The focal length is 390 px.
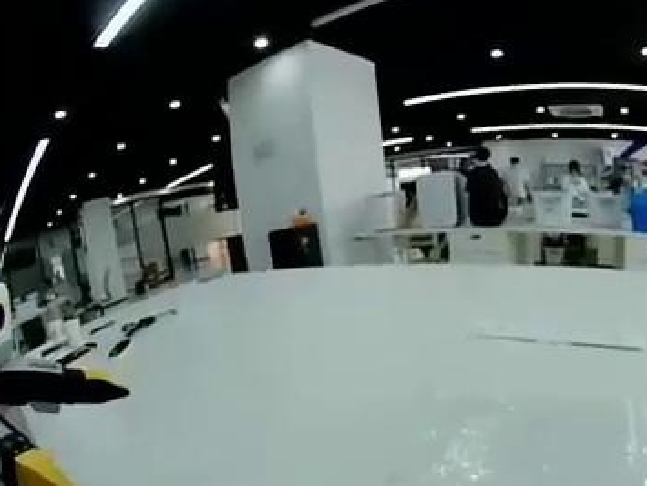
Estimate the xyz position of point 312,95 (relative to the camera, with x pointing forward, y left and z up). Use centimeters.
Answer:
(316.2, 14.9, 128.2)

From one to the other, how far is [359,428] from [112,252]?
22.549 ft

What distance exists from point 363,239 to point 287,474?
3102mm

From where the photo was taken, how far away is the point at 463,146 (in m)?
5.658

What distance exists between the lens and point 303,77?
317.9 centimetres

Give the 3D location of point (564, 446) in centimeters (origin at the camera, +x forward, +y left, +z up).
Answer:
(26.6, -22.0, -18.2)

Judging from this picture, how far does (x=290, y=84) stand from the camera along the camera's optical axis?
3.267m

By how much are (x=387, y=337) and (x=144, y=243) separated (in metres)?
6.785

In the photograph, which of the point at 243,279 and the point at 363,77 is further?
the point at 363,77

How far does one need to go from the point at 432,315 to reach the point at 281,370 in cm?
33.2

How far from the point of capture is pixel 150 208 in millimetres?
6656

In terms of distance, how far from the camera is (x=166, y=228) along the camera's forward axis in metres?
6.778

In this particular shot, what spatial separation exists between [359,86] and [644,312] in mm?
3497

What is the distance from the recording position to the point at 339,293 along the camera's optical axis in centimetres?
107.5

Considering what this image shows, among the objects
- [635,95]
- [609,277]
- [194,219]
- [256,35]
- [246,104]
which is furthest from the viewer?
[194,219]

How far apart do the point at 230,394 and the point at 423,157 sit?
572.5 centimetres

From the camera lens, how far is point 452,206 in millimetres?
3243

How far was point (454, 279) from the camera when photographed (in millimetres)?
1052

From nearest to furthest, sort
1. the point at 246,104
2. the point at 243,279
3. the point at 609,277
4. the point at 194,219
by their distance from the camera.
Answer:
the point at 609,277 < the point at 243,279 < the point at 246,104 < the point at 194,219

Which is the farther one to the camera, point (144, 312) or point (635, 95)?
point (635, 95)

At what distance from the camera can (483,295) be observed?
826 millimetres

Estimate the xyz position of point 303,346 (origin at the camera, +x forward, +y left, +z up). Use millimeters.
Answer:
(683, 39, -186)

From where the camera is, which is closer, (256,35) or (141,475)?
(141,475)
